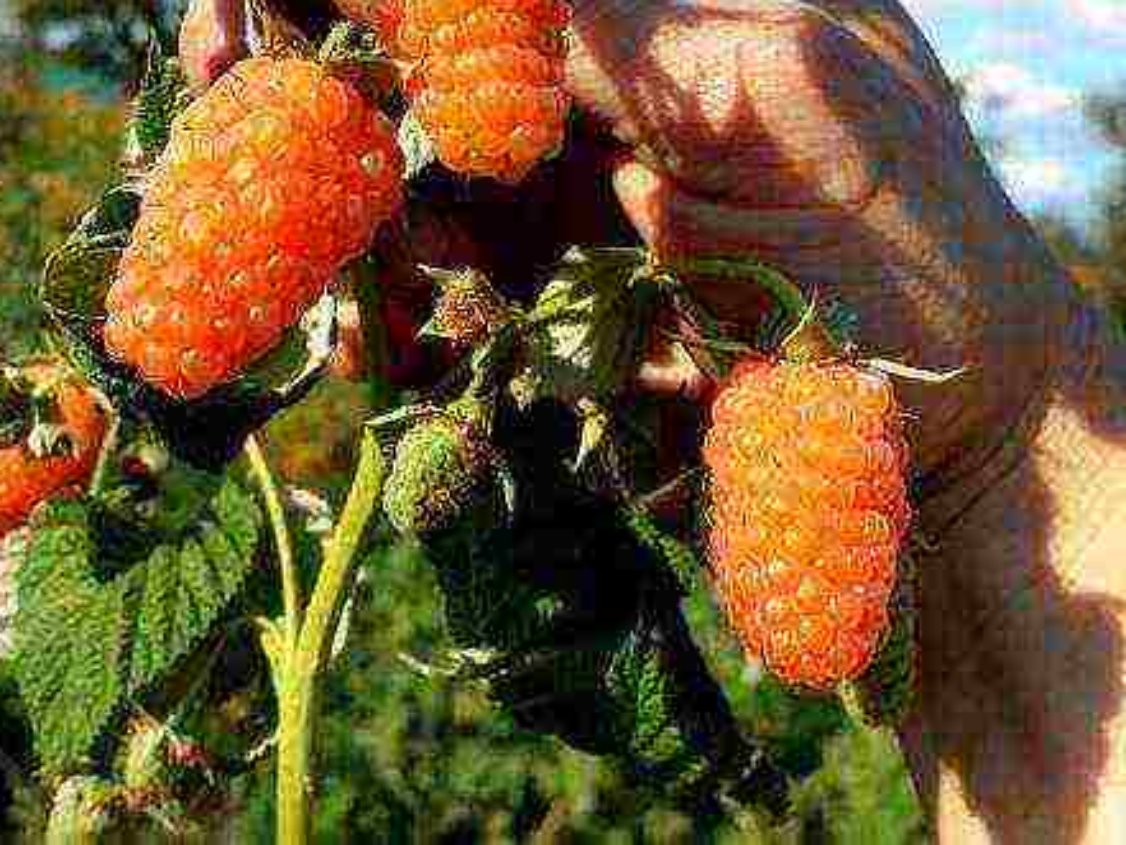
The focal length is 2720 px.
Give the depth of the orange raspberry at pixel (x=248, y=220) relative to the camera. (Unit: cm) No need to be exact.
33 centimeters
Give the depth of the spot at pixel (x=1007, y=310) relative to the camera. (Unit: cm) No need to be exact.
46 centimeters
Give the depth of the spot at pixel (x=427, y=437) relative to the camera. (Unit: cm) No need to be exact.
39 centimeters
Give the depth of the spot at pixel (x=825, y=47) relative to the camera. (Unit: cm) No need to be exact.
42 centimeters
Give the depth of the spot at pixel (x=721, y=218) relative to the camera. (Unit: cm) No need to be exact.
43 centimeters
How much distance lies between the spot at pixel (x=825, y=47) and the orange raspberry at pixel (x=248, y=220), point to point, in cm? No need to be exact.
12 centimeters
